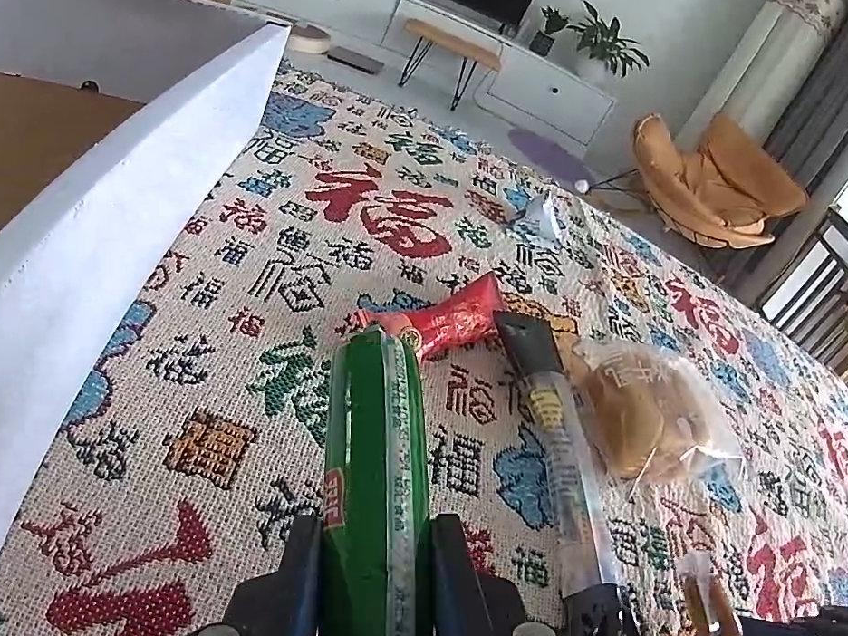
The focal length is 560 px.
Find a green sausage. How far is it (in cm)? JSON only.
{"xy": [377, 511], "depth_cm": 10.7}
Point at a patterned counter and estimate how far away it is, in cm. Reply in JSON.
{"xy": [277, 275], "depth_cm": 32.3}
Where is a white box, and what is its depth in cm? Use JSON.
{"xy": [24, 330], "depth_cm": 14.3}
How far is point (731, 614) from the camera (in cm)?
22.7
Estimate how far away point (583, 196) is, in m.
2.022
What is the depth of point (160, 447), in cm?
22.3
